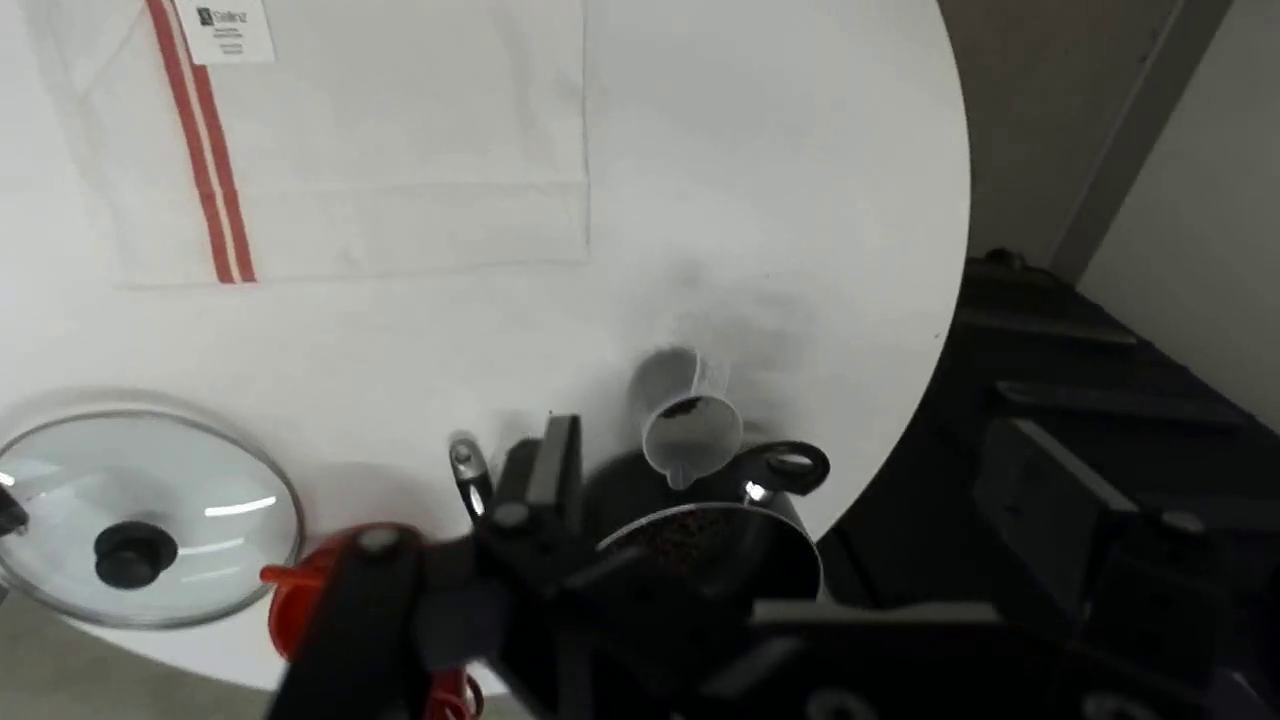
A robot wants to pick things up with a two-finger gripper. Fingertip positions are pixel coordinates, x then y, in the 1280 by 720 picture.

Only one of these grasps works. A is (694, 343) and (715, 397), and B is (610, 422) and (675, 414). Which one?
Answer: B

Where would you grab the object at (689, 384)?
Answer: [[620, 418], [719, 372]]

